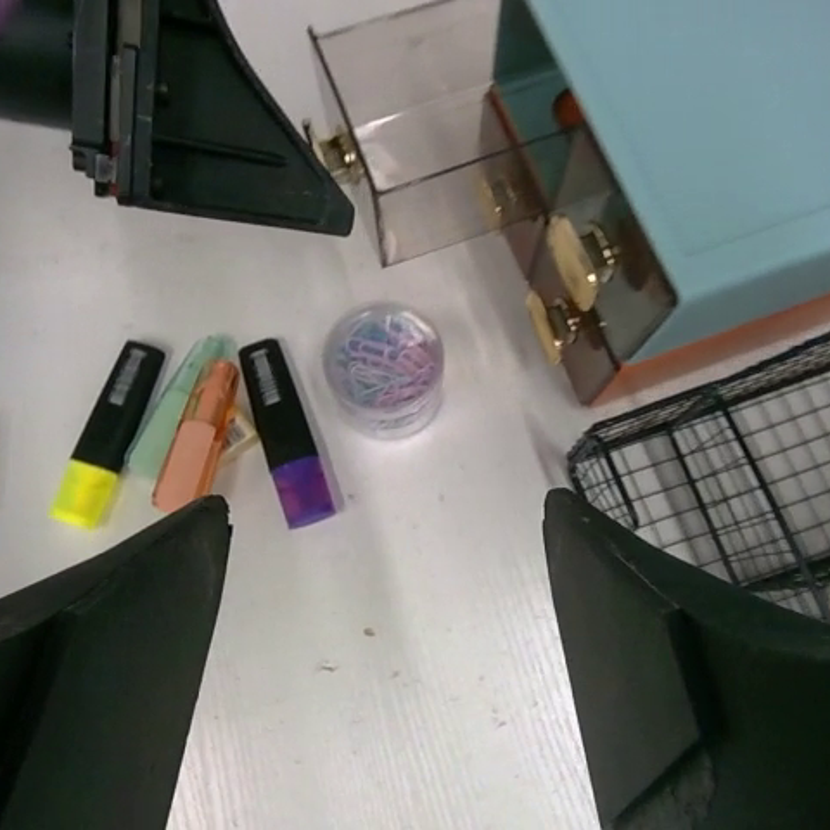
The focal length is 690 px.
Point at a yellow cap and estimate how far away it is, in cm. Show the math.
Pixel: (85, 493)
Edge pixels: (74, 524), (95, 468)
Size in the image = √((95 - 74)² + (524 - 468)²) = 60 px
Actual size ≈ 3.1 cm
Distance from the camera = focal length · actual size / size in the image = 690 · 3.1 / 60 = 35.6 cm
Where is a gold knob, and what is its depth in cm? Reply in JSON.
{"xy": [585, 258], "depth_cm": 26.8}
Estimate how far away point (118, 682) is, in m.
0.093
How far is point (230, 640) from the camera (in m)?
0.350
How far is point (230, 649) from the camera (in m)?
0.349
